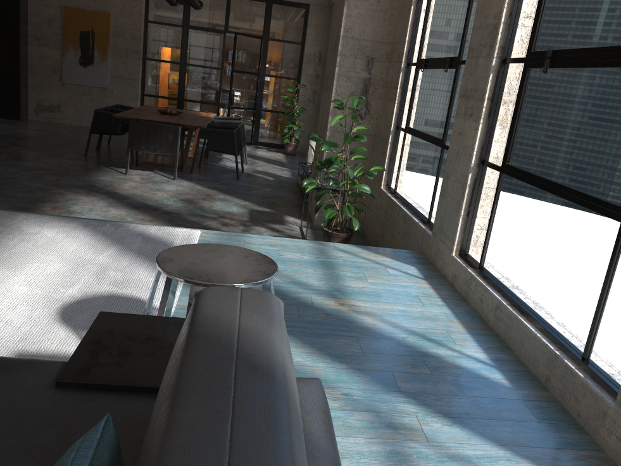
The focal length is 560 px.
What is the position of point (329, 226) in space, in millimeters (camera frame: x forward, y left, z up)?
(5274, -179, 56)

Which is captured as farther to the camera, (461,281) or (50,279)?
(461,281)

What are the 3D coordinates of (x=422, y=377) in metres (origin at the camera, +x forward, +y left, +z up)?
(2.44, -0.49, -0.63)

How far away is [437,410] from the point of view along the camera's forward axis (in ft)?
7.20

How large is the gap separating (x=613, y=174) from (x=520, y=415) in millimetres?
1054

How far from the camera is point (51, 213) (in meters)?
5.62

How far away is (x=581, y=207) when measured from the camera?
2.50m

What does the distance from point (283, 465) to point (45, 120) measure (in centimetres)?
1281

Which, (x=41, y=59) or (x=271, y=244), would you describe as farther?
(x=41, y=59)

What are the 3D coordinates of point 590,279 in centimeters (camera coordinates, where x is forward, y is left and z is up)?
(238, -119, -20)

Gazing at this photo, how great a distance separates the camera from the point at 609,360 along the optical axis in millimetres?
2211

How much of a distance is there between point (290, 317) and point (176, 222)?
3.33 m

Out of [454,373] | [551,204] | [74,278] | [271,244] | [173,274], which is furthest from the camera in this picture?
[271,244]

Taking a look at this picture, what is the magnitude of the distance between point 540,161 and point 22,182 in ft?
19.4

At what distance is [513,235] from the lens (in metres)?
3.09

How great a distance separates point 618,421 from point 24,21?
12448mm

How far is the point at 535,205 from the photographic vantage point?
9.47ft

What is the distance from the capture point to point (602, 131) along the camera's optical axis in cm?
240

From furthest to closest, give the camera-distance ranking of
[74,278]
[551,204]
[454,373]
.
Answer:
[74,278] → [551,204] → [454,373]

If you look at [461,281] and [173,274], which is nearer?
[173,274]

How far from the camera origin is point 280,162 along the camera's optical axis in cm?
1079

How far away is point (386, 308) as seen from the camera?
3.15m

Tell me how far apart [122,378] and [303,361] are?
1121 mm
